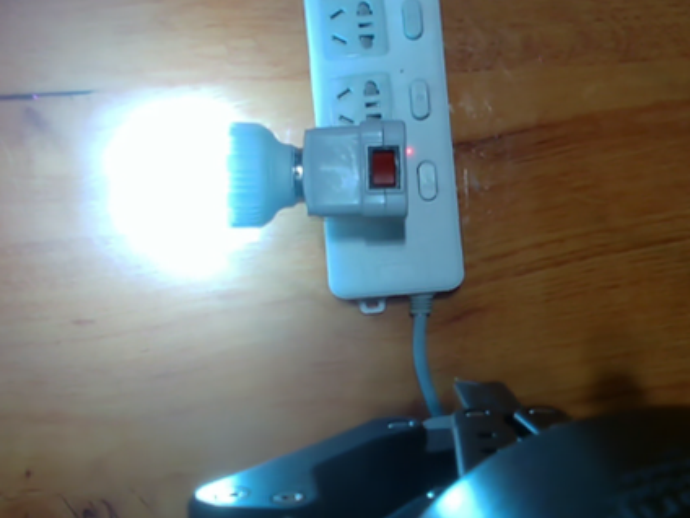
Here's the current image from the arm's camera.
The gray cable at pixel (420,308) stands 2.0 centimetres high.
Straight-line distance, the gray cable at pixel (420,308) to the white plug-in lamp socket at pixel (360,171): 10.1 centimetres.
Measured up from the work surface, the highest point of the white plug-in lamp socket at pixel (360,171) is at 9.4 centimetres.
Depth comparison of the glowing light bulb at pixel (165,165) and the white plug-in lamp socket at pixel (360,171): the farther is the glowing light bulb.
